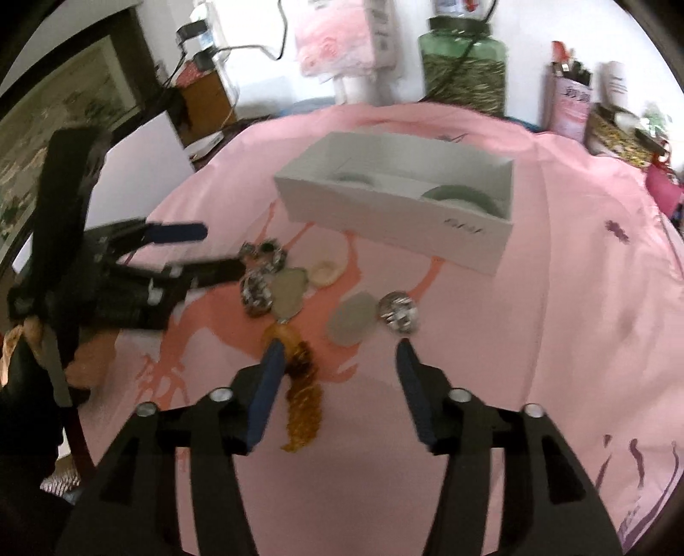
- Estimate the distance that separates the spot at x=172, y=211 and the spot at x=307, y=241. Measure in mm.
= 238
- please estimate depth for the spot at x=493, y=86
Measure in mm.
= 212
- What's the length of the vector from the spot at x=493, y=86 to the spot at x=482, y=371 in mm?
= 319
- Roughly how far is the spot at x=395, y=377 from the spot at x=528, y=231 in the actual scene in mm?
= 159
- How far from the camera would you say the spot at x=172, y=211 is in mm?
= 308
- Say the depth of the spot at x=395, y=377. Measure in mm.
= 133
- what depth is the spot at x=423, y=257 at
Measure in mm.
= 179
